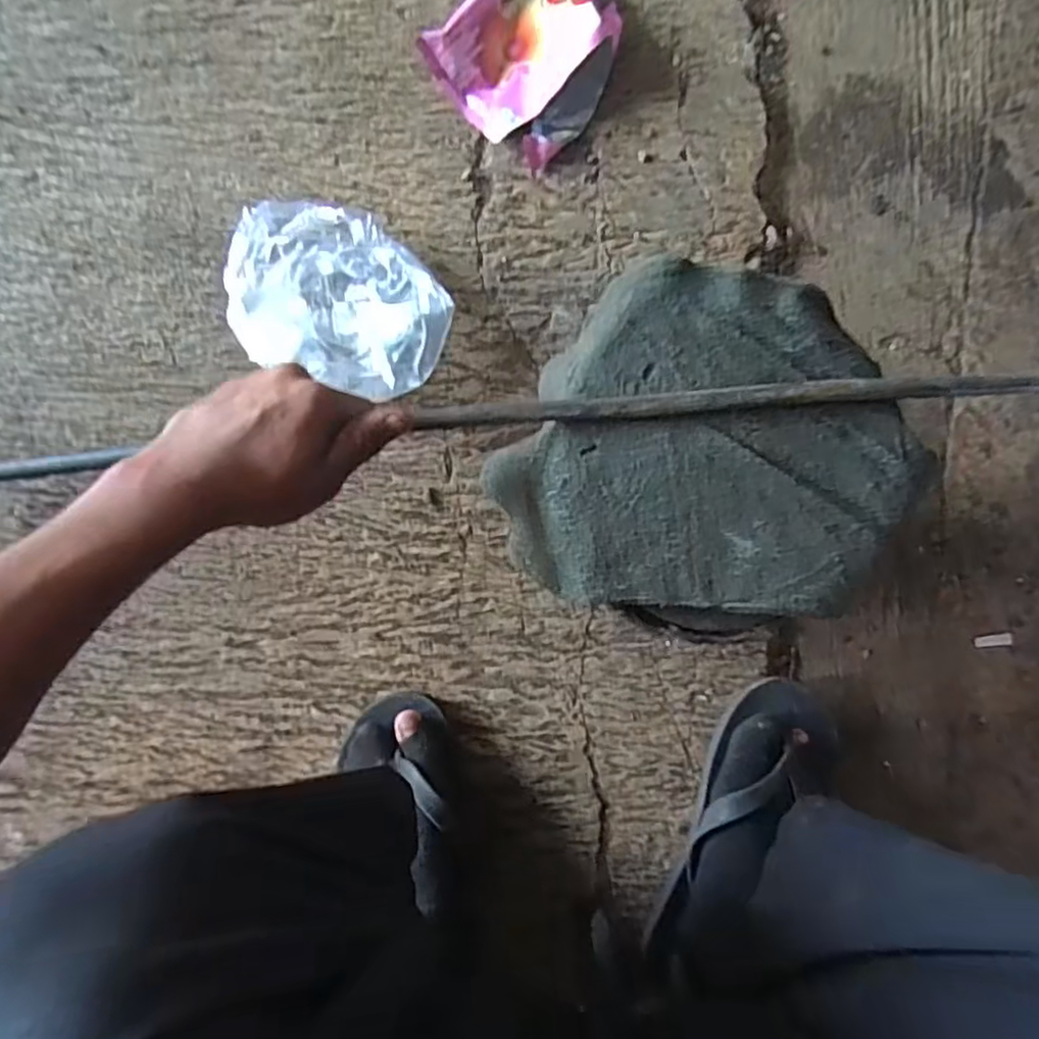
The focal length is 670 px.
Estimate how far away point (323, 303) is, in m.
0.542
